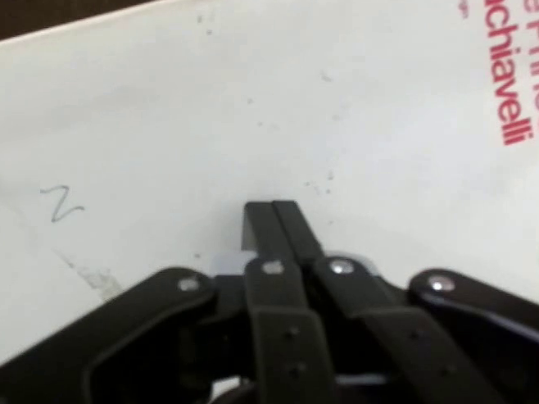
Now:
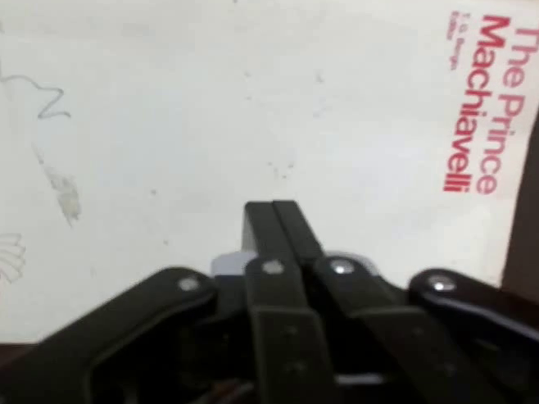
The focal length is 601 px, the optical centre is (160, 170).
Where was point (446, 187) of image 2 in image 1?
[506, 140]
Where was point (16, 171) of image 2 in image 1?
[49, 283]
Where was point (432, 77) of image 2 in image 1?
[447, 32]
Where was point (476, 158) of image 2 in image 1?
[527, 98]
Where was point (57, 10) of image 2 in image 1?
[33, 108]
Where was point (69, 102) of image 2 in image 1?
[77, 195]
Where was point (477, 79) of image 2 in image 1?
[496, 17]
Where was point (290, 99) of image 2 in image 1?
[303, 110]
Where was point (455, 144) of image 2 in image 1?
[499, 92]
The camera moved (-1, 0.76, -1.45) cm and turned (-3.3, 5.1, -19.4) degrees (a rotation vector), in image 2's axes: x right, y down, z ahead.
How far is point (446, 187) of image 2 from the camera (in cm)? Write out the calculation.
Match in image 1: (506, 140)
Lens distortion: small
With the camera's turn undone = (506, 140) rotated by (3.3, -5.1, 19.4) degrees = (435, 211)
Parallax in y = 211 - 187 = 24 px
Pixels from centre = 211 - 170 = 41 px
Depth = (focal length * move down - pixels from centre * move ahead) / parallax = (601 * 0.76 - 41 * (-1.45)) / 24 = (456.76 - (-59.45)) / 24 = 516.21 / 24 = 21.5 cm
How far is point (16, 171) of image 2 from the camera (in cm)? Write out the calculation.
Match in image 1: (49, 283)
Lens distortion: small
With the camera's turn undone = (49, 283) rotated by (3.3, -5.1, 19.4) degrees = (-32, 197)
Parallax in x = -32 - 16 = -48 px
Pixels from centre = -32 - 160 = -192 px
Depth = (focal length * move right - pixels from centre * move ahead) / parallax = (601 * (-1) - (-192) * (-1.45)) / (-48) = (-601 - 278.4) / (-48) = -879.4 / (-48) = 18.3 cm
